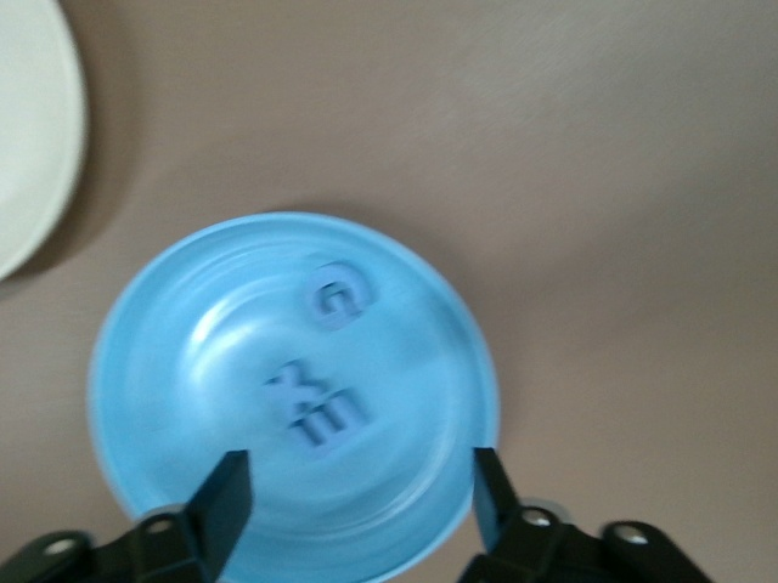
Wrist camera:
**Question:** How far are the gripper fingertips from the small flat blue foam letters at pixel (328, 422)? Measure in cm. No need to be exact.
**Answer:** 9

